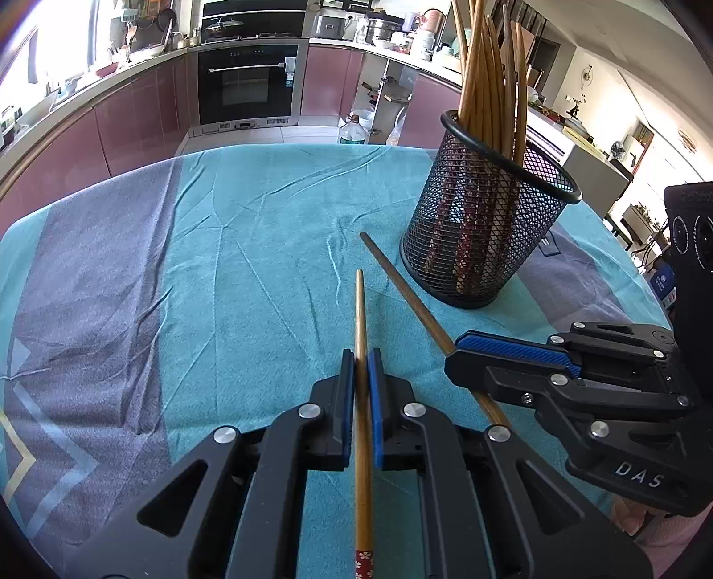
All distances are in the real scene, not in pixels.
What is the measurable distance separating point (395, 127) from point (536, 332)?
1.592 m

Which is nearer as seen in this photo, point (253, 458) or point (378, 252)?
point (253, 458)

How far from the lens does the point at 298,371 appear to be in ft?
0.419

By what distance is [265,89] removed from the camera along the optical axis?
5.335ft

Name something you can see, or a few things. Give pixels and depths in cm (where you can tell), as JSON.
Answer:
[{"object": "light wooden chopstick", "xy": [360, 312], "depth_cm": 14.3}, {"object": "oven", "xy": [247, 85], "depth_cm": 154.1}, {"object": "black mesh holder", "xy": [486, 232]}]

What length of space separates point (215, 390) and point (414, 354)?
0.105 m

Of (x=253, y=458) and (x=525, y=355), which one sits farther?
(x=525, y=355)

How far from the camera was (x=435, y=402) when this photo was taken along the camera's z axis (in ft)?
0.423

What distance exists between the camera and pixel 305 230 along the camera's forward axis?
186mm

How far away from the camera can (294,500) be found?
0.048 meters

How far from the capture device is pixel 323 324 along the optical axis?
146mm

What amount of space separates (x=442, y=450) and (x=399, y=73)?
5.603 ft

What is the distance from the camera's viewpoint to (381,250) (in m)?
0.189

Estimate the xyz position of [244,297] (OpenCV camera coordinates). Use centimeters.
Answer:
(-6.5, 0.5, 14.6)

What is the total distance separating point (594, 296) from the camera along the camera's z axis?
212mm

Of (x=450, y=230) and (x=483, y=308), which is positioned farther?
(x=483, y=308)

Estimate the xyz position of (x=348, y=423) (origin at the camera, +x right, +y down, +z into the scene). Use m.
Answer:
(-0.004, 0.043, 0.080)

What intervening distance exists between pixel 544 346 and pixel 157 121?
180.0 centimetres
